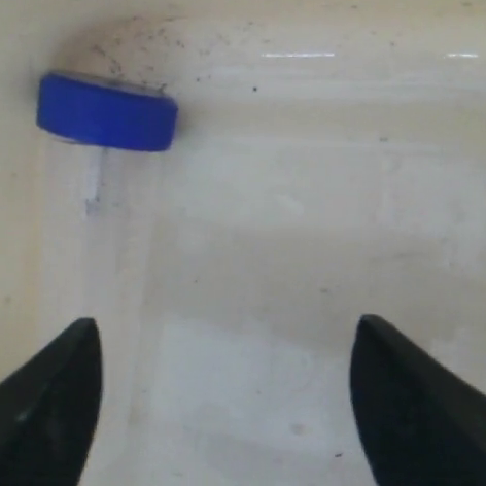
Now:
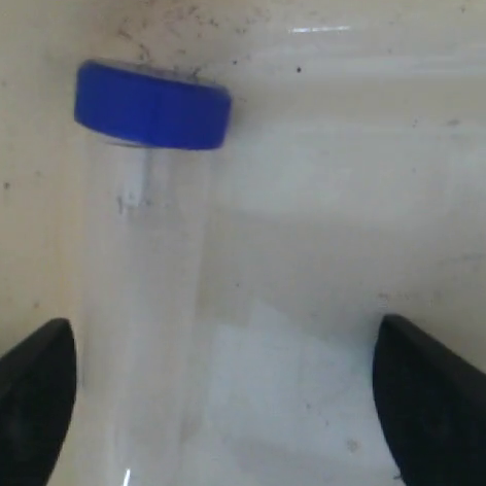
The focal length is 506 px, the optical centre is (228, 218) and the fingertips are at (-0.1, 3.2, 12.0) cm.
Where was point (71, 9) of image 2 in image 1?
[53, 28]
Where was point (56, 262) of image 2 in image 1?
[25, 258]
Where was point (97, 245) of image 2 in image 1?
[57, 242]
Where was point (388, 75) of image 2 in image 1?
[329, 96]
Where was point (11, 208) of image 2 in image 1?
out of view
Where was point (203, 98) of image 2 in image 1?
[152, 107]
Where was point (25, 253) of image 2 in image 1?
[0, 249]
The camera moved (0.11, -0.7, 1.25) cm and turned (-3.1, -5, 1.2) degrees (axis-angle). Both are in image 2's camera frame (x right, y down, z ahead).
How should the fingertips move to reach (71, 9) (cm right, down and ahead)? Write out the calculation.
Same point in image 1: (53, 28)
Lens distortion: small
Without the rotation = (53, 28) rotated by (3.1, 5, -1.2) degrees = (94, 5)
Shift in x = 94 - 71 = 23 px
Pixels from centre = 94 - 228 = -134 px
Depth = (focal length * move right - pixels from centre * move ahead) / shift = (506 * 0.11 - (-134) * 1.25) / 23 = (55.66 - (-167.5)) / 23 = 223.16 / 23 = 9.7 cm
Right of the camera = (x - centre x) * depth / focal length = (71 - 228) * 9.7 / 506 = -3.0 cm
Down from the camera = (y - centre y) * depth / focal length = (9 - 218) * 9.7 / 506 = -4.0 cm
Offset = (right, down, depth) - fingertips = (-3.0, -4.0, 9.7) - (-0.1, 3.2, 12.0) = (-2.9, -7.2, -2.3) cm
Is that point where the fingertips would close? no
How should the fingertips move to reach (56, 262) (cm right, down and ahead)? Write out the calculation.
Same point in image 1: (25, 258)
Lens distortion: small
Without the rotation = (25, 258) rotated by (3.1, 5, -1.2) degrees = (76, 233)
Shift in y = 233 - 262 = -29 px
Pixels from centre = 233 - 218 = 15 px
Depth = (focal length * move down - pixels from centre * move ahead) / shift = (506 * (-0.7) - 15 * 1.25) / (-29) = (-354.2 - 18.75) / (-29) = -372.95 / (-29) = 12.9 cm
Right of the camera = (x - centre x) * depth / focal length = (56 - 228) * 12.9 / 506 = -4.4 cm
Down from the camera = (y - centre y) * depth / focal length = (262 - 218) * 12.9 / 506 = 1.1 cm
Offset = (right, down, depth) - fingertips = (-4.4, 1.1, 12.9) - (-0.1, 3.2, 12.0) = (-4.3, -2.1, 0.9) cm
Is that point where the fingertips would close? no
